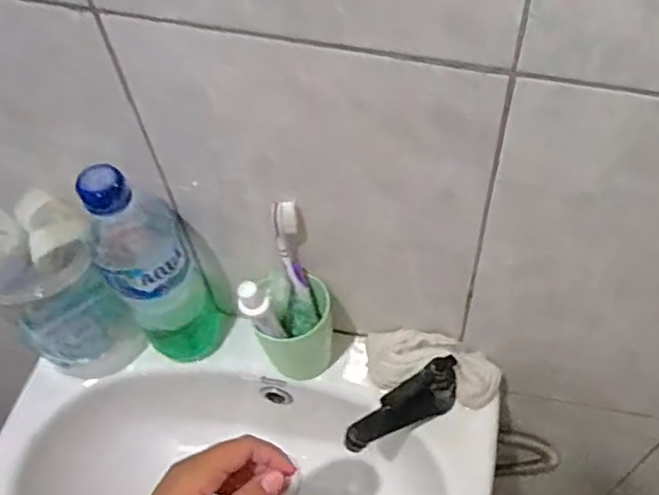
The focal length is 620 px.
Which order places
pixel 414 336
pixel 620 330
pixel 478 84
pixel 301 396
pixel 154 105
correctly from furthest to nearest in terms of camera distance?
pixel 301 396 > pixel 414 336 > pixel 620 330 > pixel 154 105 > pixel 478 84

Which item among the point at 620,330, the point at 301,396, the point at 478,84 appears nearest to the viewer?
the point at 478,84

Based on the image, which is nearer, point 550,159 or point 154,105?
point 550,159

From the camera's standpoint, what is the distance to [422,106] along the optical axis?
384 mm

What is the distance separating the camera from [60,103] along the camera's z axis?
0.461 meters

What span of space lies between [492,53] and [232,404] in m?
0.451

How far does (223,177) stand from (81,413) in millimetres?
270

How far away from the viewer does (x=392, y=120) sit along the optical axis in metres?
0.404

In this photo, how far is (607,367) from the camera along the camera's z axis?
1.903ft

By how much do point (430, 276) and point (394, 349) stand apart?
0.271ft

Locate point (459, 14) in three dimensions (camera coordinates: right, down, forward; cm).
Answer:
(7.0, -12.2, 33.2)

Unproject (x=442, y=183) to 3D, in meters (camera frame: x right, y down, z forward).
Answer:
(0.080, -0.045, 0.433)

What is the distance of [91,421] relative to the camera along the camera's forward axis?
60.4 centimetres

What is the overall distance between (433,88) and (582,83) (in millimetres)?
86

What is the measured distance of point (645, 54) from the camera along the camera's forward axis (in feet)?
1.038

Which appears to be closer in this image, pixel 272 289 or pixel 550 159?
pixel 550 159

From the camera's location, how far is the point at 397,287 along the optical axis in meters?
0.554

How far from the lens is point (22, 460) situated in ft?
1.939

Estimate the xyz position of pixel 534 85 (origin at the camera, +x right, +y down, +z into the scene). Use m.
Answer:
(0.119, -0.093, 0.352)

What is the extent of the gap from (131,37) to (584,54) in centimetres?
27.4

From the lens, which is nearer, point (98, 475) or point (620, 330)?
point (620, 330)

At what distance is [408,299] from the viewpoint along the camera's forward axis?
0.563m

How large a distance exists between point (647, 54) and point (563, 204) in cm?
12.2
